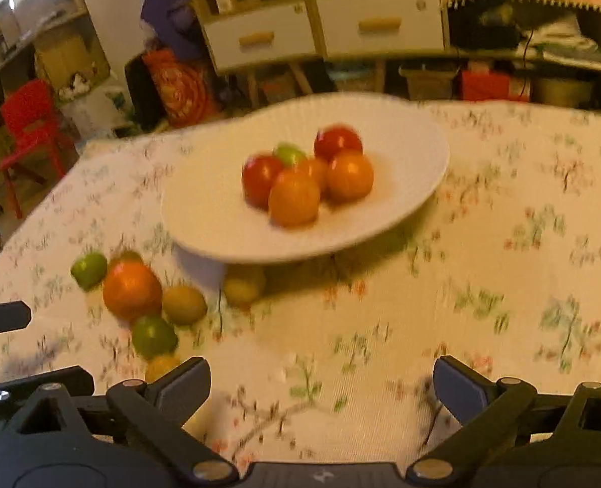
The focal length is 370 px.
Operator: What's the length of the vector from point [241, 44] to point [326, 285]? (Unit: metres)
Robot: The direct distance between point [241, 44] and point [326, 285] works out to 1.144 m.
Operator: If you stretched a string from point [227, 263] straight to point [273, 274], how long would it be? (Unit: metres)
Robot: The distance separating point [227, 263] and point [273, 274] is roughly 0.040 m.
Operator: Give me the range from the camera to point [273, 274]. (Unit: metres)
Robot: Point [273, 274] is at a depth of 0.236 m.
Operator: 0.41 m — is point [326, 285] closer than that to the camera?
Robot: Yes.
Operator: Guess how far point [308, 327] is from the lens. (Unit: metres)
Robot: Along the camera's viewing axis, point [308, 327] is 0.199 m out.
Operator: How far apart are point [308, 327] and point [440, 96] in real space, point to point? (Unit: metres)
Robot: The direct distance between point [308, 327] and point [440, 96] works out to 1.111 m.
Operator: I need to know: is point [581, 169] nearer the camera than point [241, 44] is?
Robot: Yes.
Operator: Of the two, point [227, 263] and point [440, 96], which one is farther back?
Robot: In this photo, of point [227, 263] and point [440, 96], the more distant one is point [440, 96].
